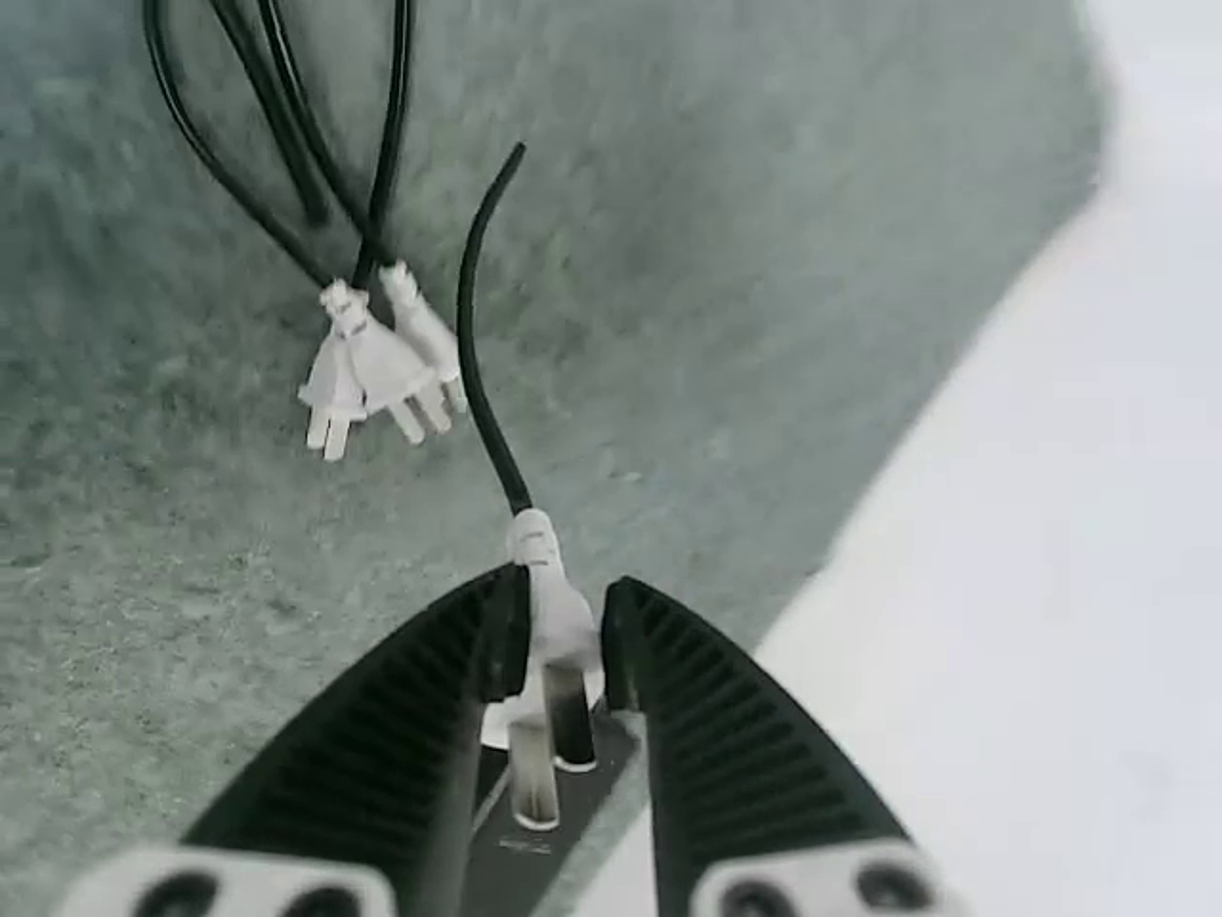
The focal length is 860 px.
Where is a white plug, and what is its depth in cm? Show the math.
Position in the image: (396, 381)
Endpoints: (354, 371), (411, 348)
Apparent size = √((411 − 354)² + (371 − 348)²) = 61 px
Physical size ≈ 1.9 cm
Depth = focal length × physical size ÷ apparent size = 860 × 1.9 ÷ 61 = 26.8 cm
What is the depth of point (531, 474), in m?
0.339
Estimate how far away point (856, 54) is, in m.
0.371
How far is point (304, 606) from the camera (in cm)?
30.0
